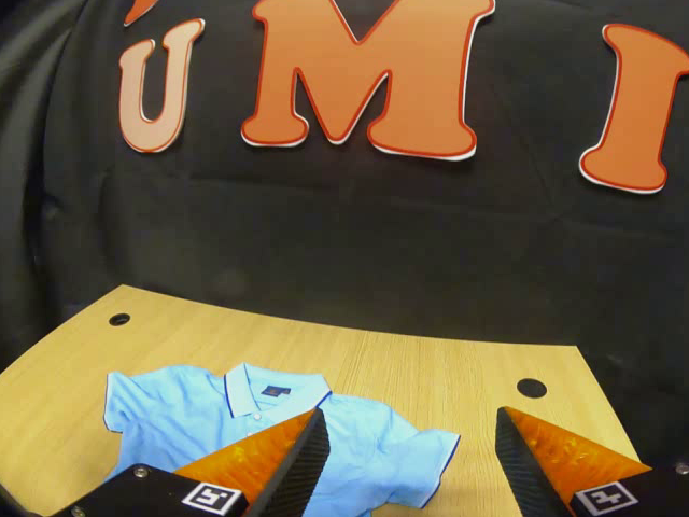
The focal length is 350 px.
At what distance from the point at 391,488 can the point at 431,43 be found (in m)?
0.634

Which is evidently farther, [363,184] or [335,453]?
[363,184]

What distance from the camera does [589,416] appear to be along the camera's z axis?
369mm

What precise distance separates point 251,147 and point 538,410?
0.647 m

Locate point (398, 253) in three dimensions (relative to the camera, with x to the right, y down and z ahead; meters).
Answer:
(0.086, -0.009, 0.546)

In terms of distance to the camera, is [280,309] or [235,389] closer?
[235,389]

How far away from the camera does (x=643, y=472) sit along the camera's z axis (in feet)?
0.177

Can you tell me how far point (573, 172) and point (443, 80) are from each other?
0.240 m

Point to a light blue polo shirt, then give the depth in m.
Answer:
(354, 472), 0.327 m

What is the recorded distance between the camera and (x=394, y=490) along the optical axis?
0.982 feet

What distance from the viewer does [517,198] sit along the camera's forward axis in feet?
1.470

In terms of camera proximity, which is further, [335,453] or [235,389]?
[235,389]

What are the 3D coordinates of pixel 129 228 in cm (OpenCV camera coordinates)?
(-50.1, -7.7, 68.2)

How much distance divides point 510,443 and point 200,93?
0.661 meters

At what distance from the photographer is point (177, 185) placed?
0.602 meters

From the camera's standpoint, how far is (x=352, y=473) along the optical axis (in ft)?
1.070

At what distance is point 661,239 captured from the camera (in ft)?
1.273

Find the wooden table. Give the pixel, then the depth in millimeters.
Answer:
(473, 363), 532 millimeters

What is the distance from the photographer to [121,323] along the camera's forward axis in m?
0.615
